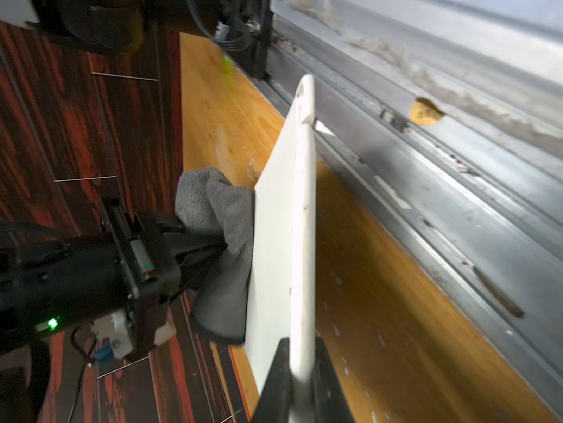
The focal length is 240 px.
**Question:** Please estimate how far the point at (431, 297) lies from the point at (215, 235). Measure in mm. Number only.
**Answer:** 173

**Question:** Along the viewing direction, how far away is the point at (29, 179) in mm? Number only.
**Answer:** 561

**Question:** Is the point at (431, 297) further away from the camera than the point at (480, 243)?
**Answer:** Yes.

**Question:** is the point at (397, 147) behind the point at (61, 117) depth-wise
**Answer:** No.

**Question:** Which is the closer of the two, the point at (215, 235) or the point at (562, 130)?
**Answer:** point at (562, 130)

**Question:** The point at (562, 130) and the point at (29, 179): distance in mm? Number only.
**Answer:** 810

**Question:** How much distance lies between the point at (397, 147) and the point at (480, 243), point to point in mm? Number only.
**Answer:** 55

